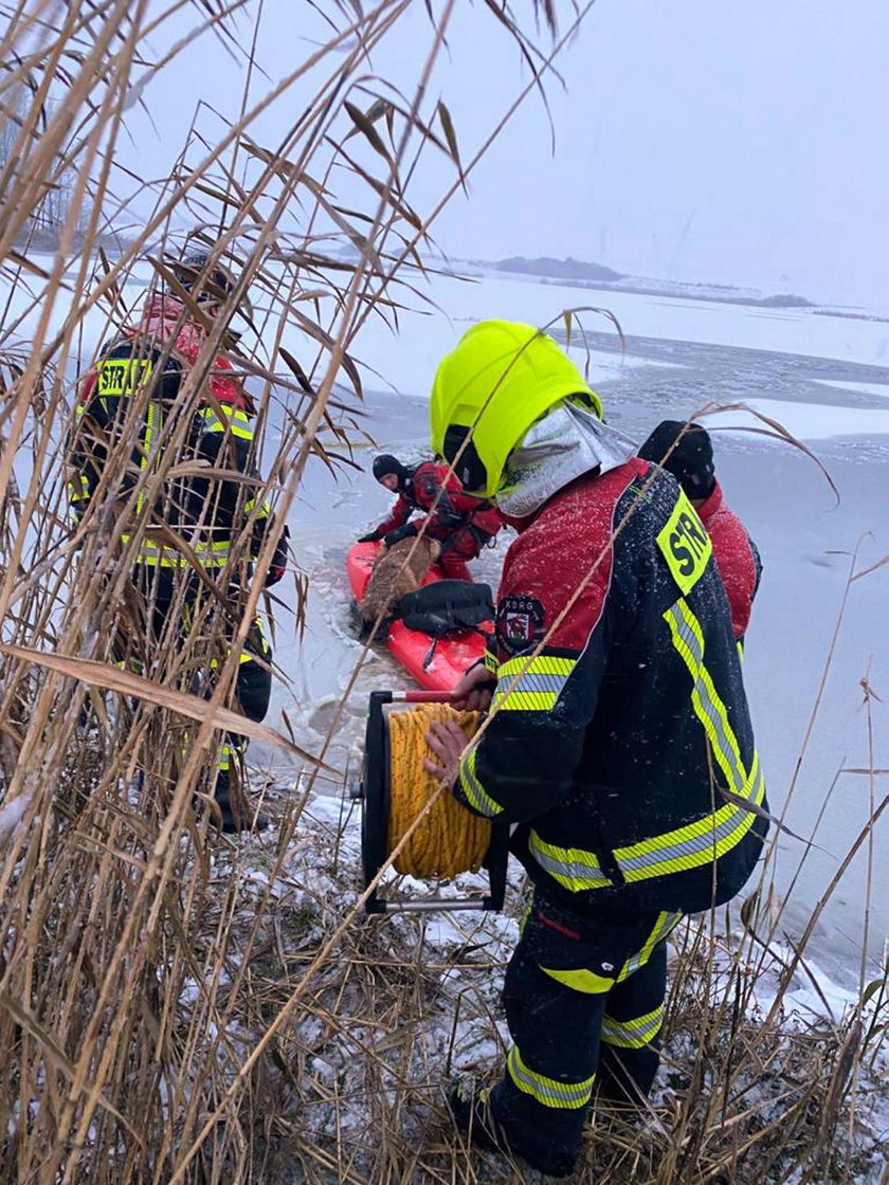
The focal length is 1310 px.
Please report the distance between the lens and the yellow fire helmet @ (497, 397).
8.4 feet
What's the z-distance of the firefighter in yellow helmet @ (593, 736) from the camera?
8.4 feet
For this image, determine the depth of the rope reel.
8.4 feet
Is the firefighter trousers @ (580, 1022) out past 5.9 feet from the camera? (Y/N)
Y
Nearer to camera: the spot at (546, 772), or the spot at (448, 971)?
the spot at (546, 772)
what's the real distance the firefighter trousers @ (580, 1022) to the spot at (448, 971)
2.3 feet
